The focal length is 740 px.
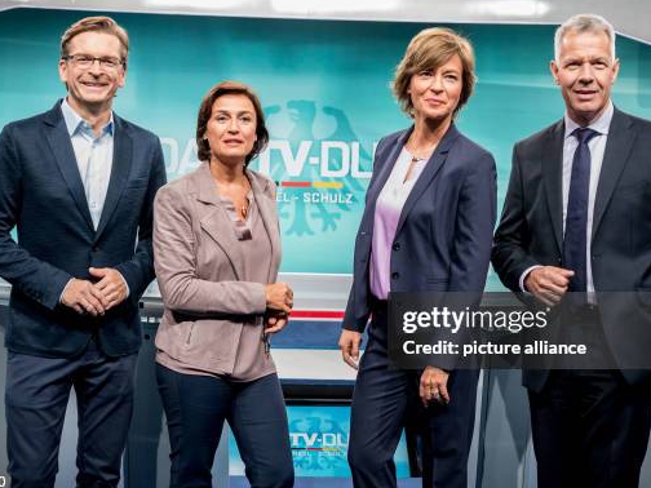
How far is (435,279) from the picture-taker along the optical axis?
1.96 metres

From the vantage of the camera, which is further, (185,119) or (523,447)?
(185,119)

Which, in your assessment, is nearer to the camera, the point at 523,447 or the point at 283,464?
the point at 283,464

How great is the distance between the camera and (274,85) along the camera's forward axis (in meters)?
5.78

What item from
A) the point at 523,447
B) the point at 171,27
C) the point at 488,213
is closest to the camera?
the point at 488,213

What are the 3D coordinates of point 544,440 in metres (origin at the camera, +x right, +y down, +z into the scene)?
(0.61, 0.55, 2.09)

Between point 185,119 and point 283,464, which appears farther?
point 185,119

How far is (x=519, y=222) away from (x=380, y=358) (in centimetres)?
56

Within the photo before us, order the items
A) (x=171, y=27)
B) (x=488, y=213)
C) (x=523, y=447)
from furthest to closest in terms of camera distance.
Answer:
(x=171, y=27) → (x=523, y=447) → (x=488, y=213)

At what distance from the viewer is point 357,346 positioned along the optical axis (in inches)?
84.7

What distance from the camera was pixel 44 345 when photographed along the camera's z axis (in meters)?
2.08

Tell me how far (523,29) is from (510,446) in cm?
407

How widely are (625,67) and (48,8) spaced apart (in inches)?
172

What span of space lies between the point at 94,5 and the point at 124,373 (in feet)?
12.9

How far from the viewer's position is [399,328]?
6.48ft

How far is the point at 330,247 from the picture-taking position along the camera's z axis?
5856 millimetres

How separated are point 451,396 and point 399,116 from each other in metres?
4.14

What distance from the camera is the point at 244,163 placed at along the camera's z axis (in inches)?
84.7

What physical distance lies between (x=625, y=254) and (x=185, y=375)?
1203 mm

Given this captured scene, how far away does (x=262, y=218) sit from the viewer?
2059mm

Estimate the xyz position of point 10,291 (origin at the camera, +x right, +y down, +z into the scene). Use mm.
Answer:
(-966, 145, 2275)

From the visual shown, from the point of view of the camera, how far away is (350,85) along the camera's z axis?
5843 millimetres

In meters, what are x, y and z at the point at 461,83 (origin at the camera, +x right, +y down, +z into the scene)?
(0.36, -0.43, 2.00)
